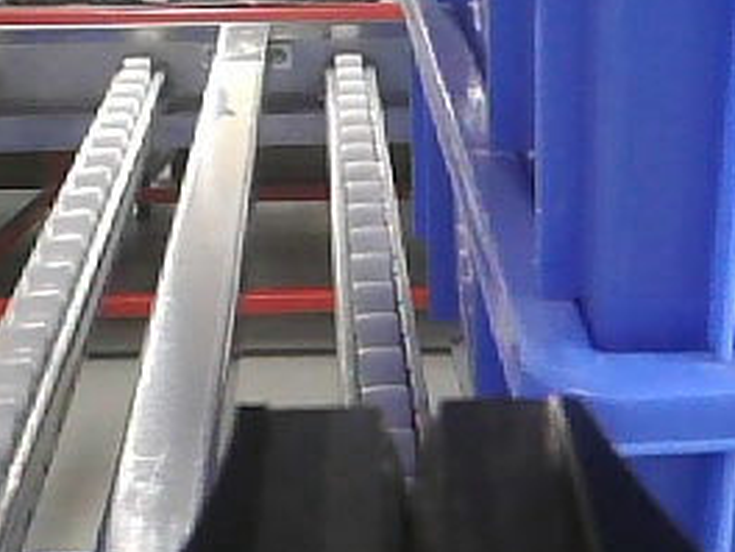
Quick sanity check: pixel (563, 497) more than 2 in out from the camera? Return a boolean. Answer: True
Ranking pixel (201, 98) and pixel (413, 536) by distance from the camera, which comes out farther? Reply in plain English. Answer: I think pixel (201, 98).
Which is the closer of the two, pixel (354, 98) or pixel (599, 405)? Reply in plain English. Answer: Should be pixel (599, 405).
